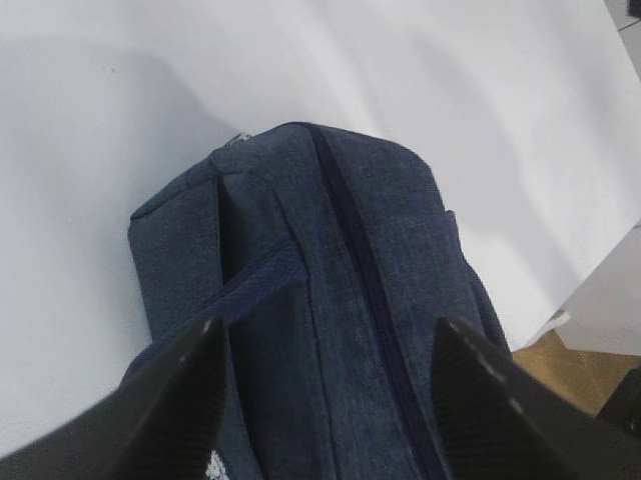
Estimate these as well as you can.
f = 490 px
Measured from the fingertips, the bag @ [401, 250] is 10.4 cm away.
